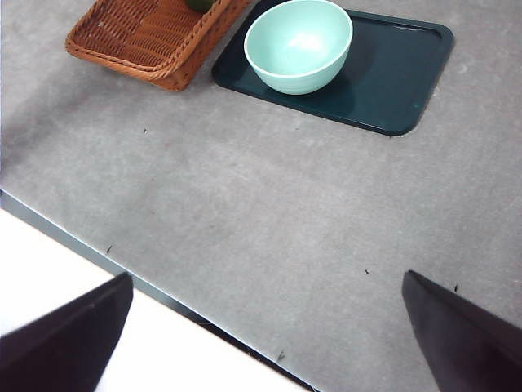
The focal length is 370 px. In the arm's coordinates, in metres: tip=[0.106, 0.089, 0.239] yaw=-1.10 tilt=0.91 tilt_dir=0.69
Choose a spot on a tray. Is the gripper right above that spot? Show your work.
Tray: at (379, 93)
Spot straight below the gripper: (336, 356)
Gap right in the picture ≈ 0.071 m
Gap up in the picture ≈ 0.272 m
Picture right, in the arm's axes = (cos(yaw), sin(yaw)) = (cos(-1.10), sin(-1.10)) = (0.454, -0.891)
Picture up, in the arm's axes = (-sin(yaw), cos(yaw)) = (0.891, 0.454)
Move = gap right × picture right + gap up × picture up = 0.071 × (0.454, -0.891) + 0.272 × (0.891, 0.454) = (0.275, 0.060) m
Goal = tip + move = (0.106, 0.089) + (0.275, 0.060) = (0.381, 0.149) m
Length of the move = √(0.275² + 0.060²) = 0.281 m
Lined up (within 0.02 m)? 0.281 ≥ 0.02, so no
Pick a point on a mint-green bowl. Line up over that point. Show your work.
Mint-green bowl: at (298, 42)
Spot straight below the gripper: (336, 356)
Gap right in the picture ≈ -0.016 m
Gap up in the picture ≈ 0.356 m
Picture right, in the arm's axes = (cos(yaw), sin(yaw)) = (cos(-1.10), sin(-1.10)) = (0.454, -0.891)
Picture up, in the arm's axes = (-sin(yaw), cos(yaw)) = (0.891, 0.454)
Move = gap right × picture right + gap up × picture up = -0.016 × (0.454, -0.891) + 0.356 × (0.891, 0.454) = (0.310, 0.176) m
Goal = tip + move = (0.106, 0.089) + (0.310, 0.176) = (0.416, 0.265) m
Length of the move = √(0.310² + 0.176²) = 0.356 m
Already lined up (within 0.02 m)? 0.356 ≥ 0.02, so no
